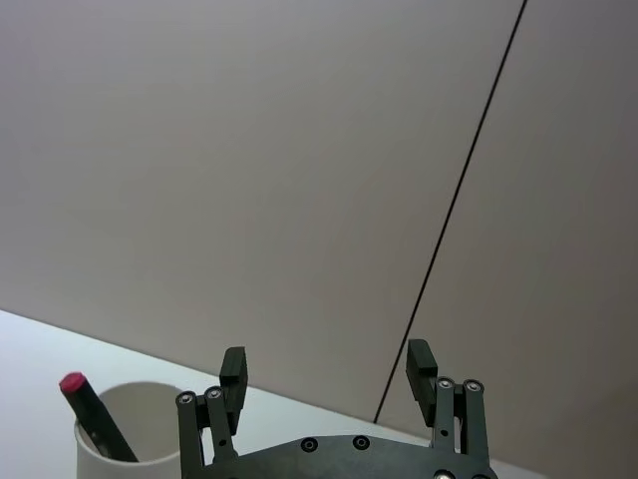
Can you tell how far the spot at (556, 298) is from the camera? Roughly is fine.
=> Approximately 0.46 meters.
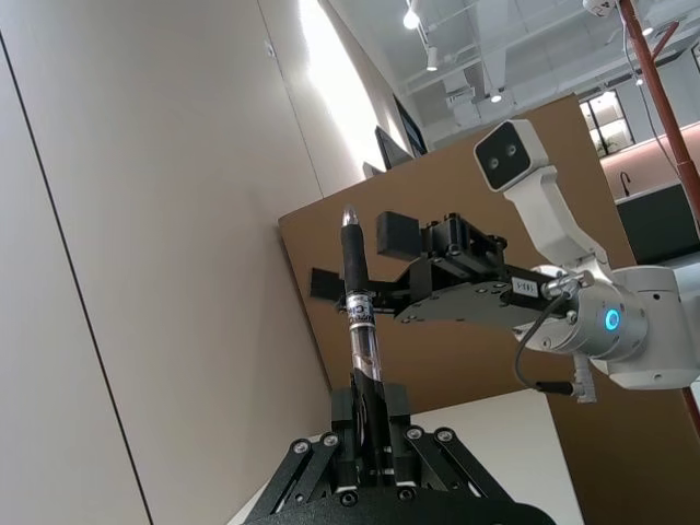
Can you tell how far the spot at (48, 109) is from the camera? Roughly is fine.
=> Approximately 0.61 meters.
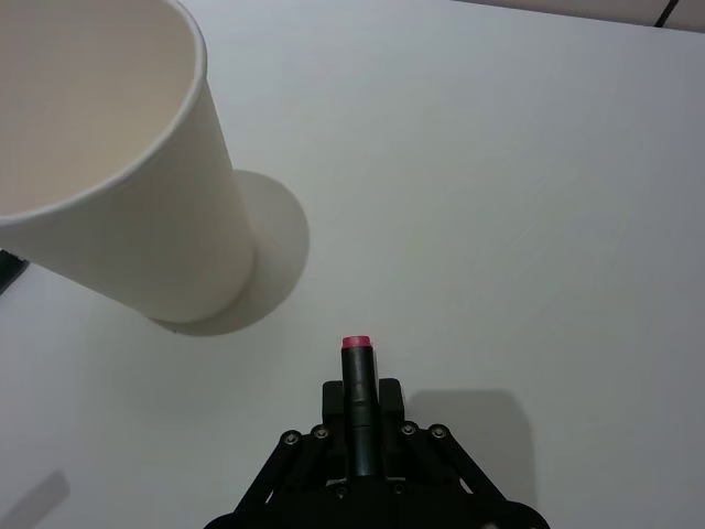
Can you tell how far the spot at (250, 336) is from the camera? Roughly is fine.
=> Approximately 0.20 meters.
